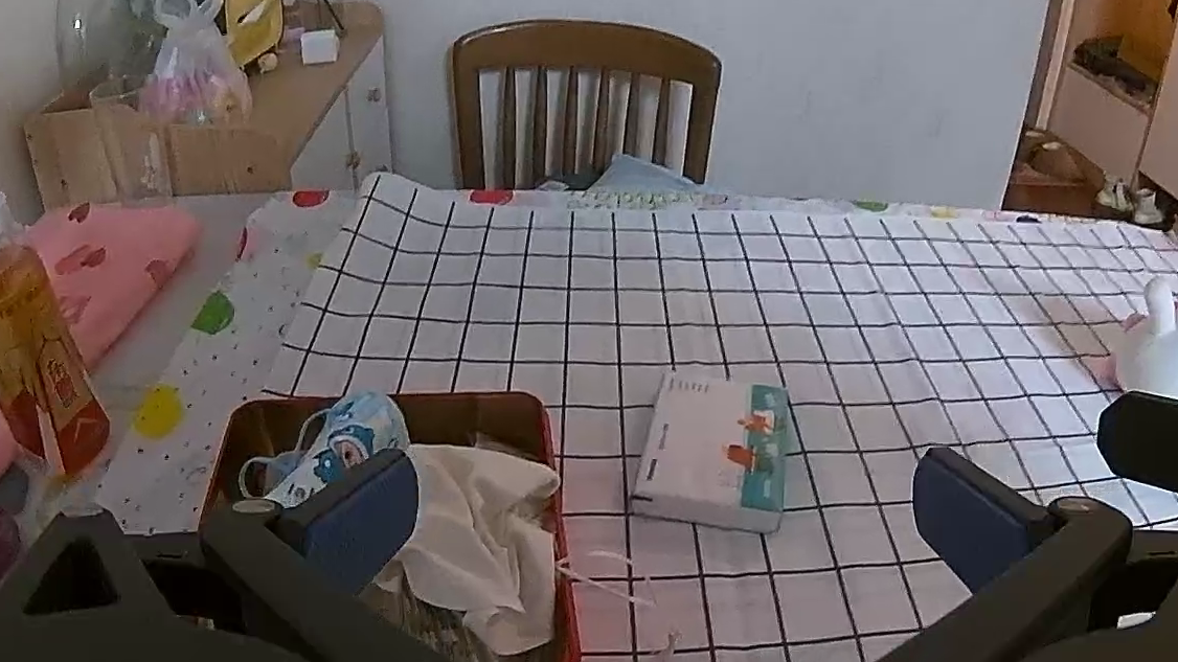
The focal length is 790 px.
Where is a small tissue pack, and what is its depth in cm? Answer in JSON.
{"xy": [717, 451], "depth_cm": 45.4}
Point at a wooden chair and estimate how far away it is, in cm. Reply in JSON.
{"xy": [587, 106], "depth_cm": 132.9}
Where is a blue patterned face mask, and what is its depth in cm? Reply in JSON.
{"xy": [340, 440], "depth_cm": 33.2}
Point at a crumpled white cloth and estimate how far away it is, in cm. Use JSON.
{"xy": [488, 514], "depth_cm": 32.3}
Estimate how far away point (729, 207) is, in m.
0.77
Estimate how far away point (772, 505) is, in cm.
42.1
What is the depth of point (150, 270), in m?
0.56
